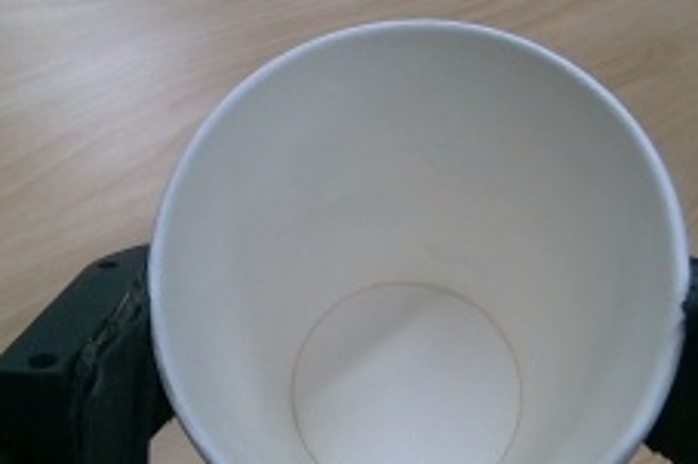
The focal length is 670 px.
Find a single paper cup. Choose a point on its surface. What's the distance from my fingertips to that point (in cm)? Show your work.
Where the fingertips would meet: at (389, 317), depth ≈ 11.2 cm
Single paper cup: at (416, 293), depth ≈ 14.9 cm
Ahead = object depth - fingertip depth = 14.9 - 11.2 = 3.7 cm
Right of the fingertips ≈ 1.0 cm
Down from the fingertips ≈ -0.3 cm
Straight-line distance = sqrt(ahead^2 + right^2 + down^2) = sqrt(3.7^2 + 1.0^2 + (-0.3)^2) = 3.8 cm
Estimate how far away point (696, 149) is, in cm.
29.2
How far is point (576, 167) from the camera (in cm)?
9.9
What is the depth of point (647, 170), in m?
0.089
